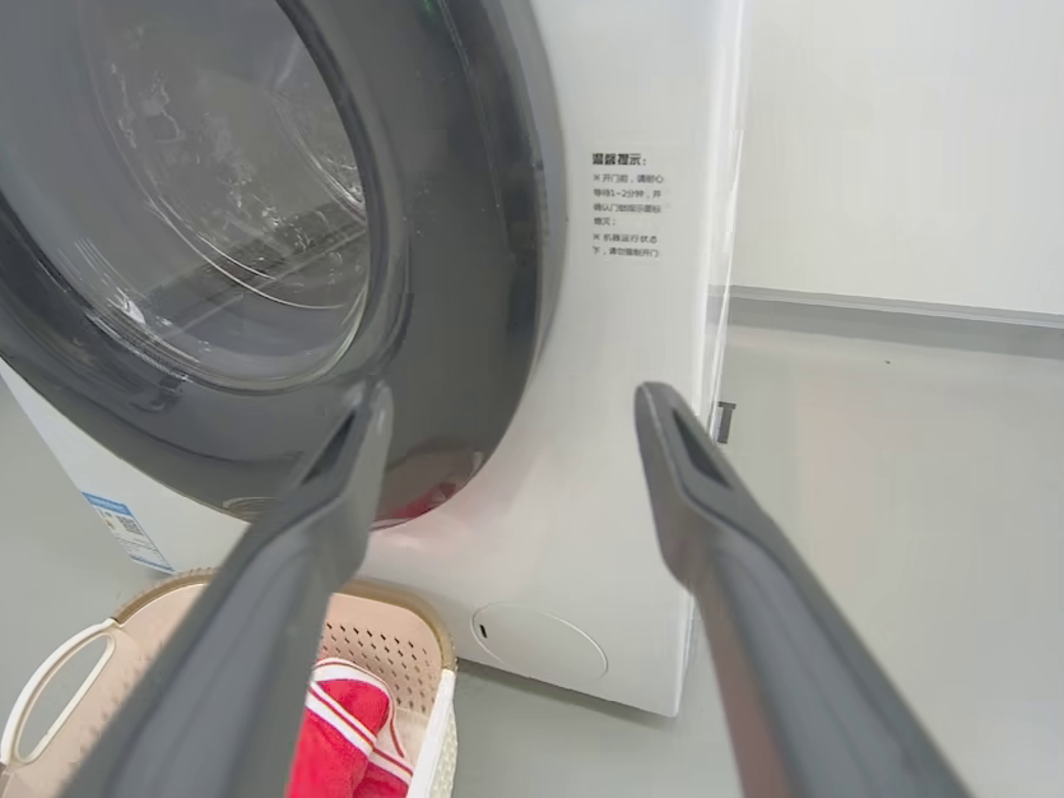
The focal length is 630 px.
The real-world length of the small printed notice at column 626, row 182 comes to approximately 4.5 centimetres.
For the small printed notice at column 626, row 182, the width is 3.0 centimetres.
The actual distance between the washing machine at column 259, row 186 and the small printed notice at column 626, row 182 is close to 23.5 centimetres.
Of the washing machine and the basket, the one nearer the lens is the washing machine.
